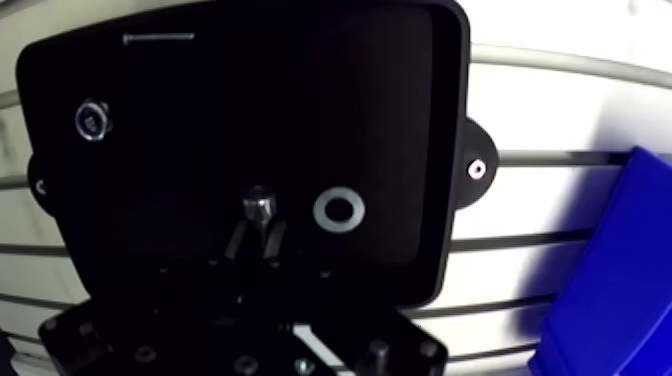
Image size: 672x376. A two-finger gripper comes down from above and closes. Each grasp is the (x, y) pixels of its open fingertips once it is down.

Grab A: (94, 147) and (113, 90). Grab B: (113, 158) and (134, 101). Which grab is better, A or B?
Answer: A

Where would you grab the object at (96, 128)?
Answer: [[78, 79], [118, 153]]

